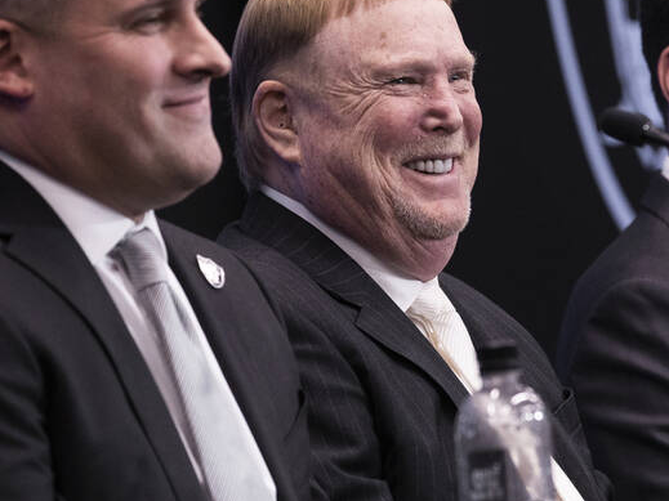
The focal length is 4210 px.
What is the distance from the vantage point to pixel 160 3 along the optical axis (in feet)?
17.3

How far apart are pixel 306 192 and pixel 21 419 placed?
223cm

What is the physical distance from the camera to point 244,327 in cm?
547

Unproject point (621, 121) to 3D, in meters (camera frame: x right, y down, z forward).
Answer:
(0.31, -0.14, 4.54)

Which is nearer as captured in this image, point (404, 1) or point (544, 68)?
point (404, 1)

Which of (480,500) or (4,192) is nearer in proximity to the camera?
(480,500)

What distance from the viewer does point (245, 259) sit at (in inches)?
243

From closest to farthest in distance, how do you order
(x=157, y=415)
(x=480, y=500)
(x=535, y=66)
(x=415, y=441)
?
(x=480, y=500) < (x=157, y=415) < (x=415, y=441) < (x=535, y=66)

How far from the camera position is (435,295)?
668 cm

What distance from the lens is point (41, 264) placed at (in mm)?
4841

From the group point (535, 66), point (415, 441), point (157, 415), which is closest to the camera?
point (157, 415)

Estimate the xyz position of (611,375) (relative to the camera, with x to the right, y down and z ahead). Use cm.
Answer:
(48, 22, 724)

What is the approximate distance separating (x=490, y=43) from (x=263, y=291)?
4929 millimetres

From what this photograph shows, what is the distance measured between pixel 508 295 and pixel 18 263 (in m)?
6.08

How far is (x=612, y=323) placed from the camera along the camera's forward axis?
730cm

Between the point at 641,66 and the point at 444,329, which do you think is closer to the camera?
the point at 444,329

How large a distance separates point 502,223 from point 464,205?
13.3 ft

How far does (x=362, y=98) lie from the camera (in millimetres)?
6704

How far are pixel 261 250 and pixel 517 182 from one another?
14.6ft

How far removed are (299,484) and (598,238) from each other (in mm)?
5912

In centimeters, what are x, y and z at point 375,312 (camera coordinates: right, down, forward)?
(6, 9, 629)

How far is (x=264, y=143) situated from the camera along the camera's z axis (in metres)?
6.81

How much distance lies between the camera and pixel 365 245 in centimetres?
665
